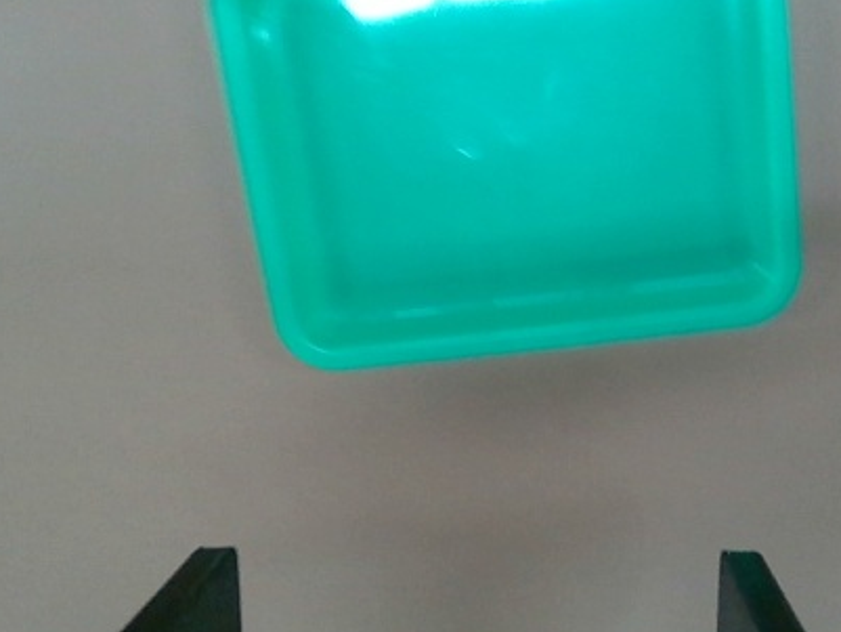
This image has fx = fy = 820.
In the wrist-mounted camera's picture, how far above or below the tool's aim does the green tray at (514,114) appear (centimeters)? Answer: Up 12.3 cm.
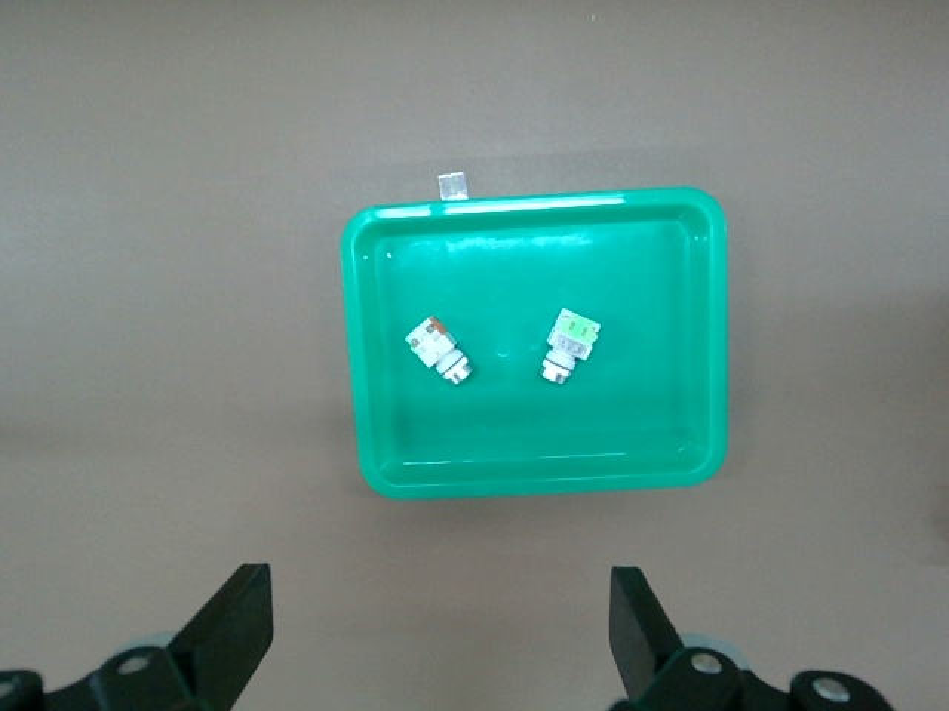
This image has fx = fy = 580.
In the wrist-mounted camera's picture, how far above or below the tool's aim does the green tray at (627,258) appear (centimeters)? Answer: Up 12.4 cm.
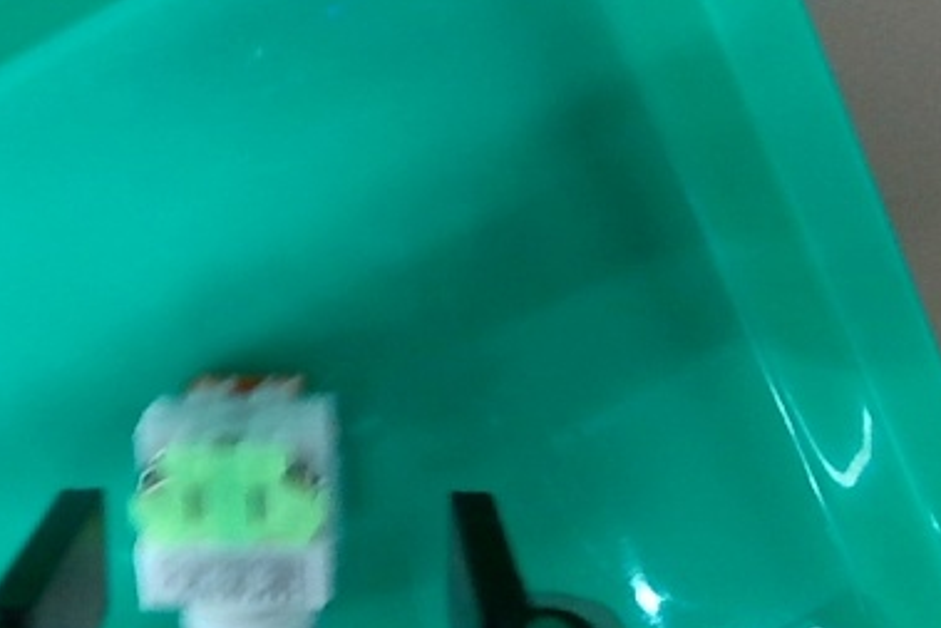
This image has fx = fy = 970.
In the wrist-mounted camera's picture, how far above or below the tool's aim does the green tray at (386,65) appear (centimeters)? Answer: Up 8.1 cm.
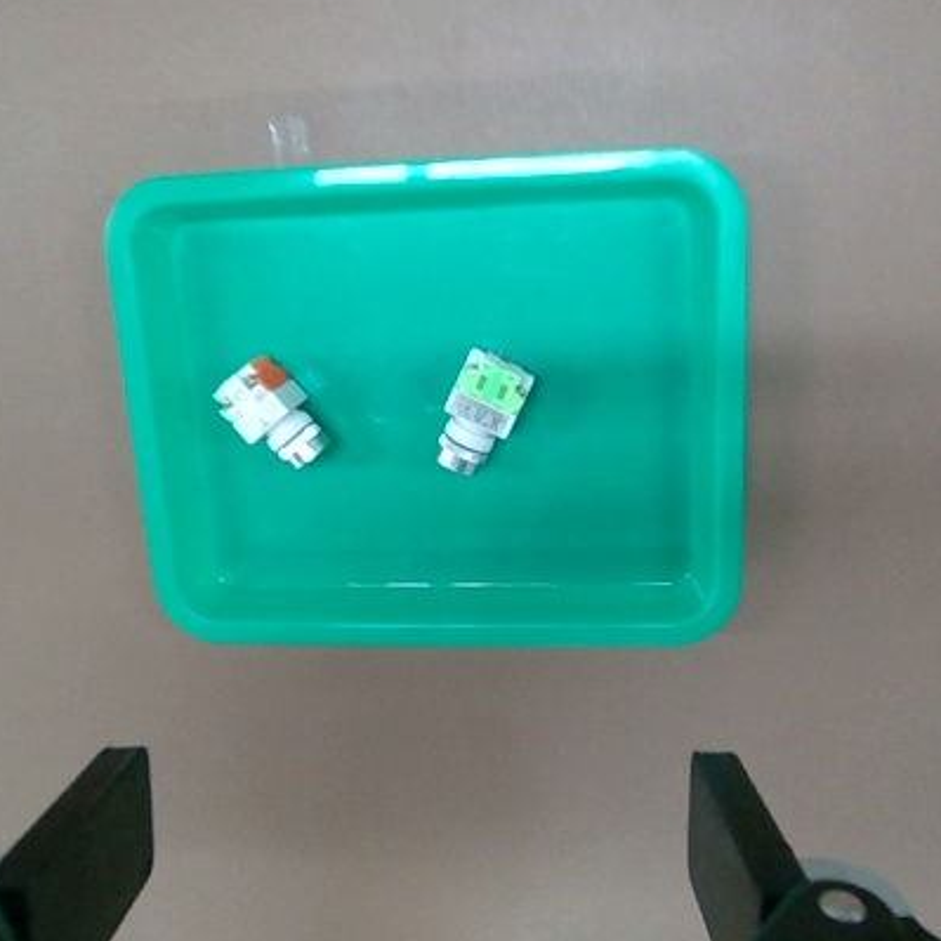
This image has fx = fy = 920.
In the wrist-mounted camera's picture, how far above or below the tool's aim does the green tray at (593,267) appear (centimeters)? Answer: Up 11.7 cm.
